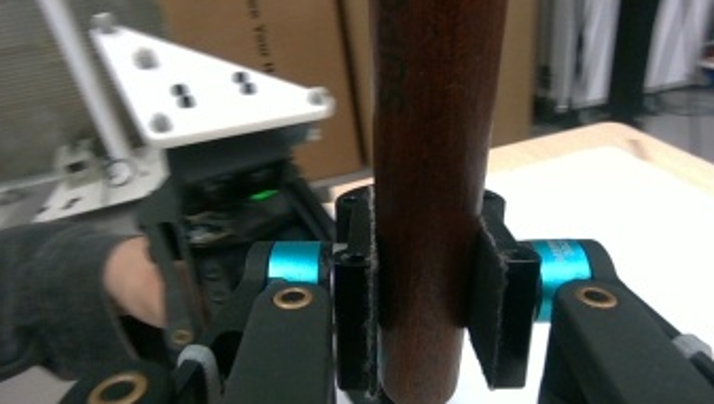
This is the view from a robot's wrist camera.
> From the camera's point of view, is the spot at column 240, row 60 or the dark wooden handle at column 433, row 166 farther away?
The spot at column 240, row 60.
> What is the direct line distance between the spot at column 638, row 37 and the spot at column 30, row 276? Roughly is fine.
142 cm.
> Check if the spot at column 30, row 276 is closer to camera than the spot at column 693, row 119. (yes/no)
Yes.
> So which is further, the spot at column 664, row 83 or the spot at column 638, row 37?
The spot at column 664, row 83.
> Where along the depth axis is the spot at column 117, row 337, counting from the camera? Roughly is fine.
30 cm.
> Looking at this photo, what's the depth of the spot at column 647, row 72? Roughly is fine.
127 cm.
